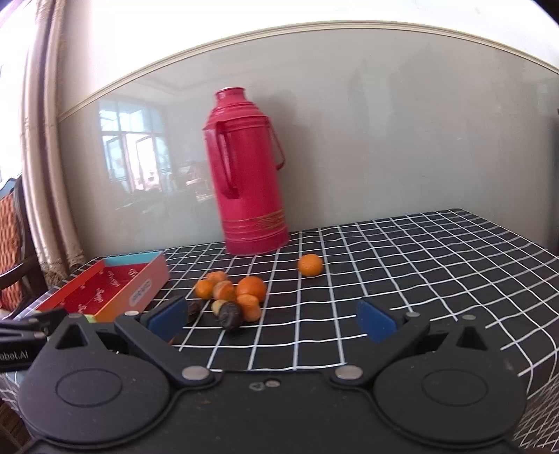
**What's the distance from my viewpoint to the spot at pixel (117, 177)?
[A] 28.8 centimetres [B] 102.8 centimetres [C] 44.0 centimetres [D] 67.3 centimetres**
D

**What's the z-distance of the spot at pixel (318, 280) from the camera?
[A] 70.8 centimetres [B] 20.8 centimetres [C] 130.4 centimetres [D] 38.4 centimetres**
D

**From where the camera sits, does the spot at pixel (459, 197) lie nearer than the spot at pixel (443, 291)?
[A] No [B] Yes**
A

